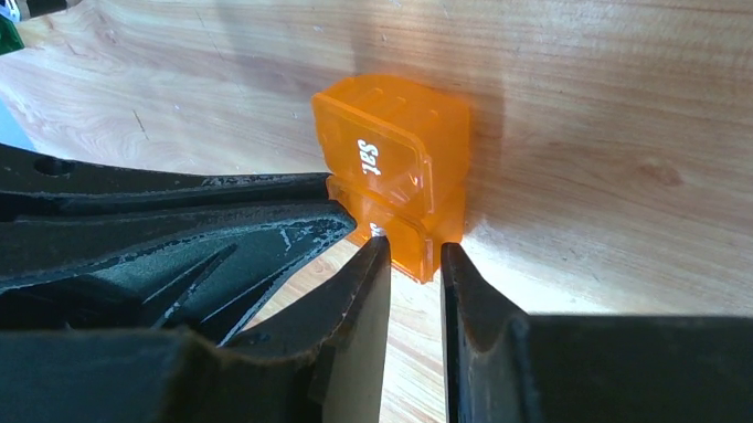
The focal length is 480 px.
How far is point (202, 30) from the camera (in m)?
0.19
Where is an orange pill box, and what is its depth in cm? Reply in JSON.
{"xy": [392, 126], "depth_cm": 11.6}
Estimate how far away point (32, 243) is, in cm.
11.2
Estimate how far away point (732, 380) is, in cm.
3.1
